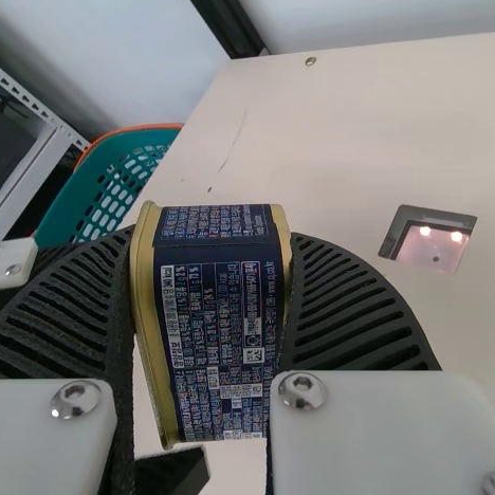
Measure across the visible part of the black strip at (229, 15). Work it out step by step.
Real size ≈ 5.3 cm
Opposite edges: (211, 28), (241, 7)
Size in pixels = √((241 − 211)² + (28 − 7)²) = 37 px
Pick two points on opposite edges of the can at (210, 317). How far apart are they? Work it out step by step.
Real size ≈ 7.6 cm
Opposite edges: (210, 205), (210, 439)
Size in pixels = 439 − 205 = 234 px
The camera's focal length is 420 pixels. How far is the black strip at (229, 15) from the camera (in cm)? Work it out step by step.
Distance from the camera = focal length × real size ÷ size in pixels = 420 × 5.3 ÷ 37 = 60.2 cm
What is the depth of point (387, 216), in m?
0.360
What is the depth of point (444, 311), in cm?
29.7
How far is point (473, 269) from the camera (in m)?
0.300
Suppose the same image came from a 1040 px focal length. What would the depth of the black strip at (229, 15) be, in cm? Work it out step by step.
Distance from the camera = focal length × real size ÷ size in pixels = 1040 × 5.3 ÷ 37 = 149.0 cm
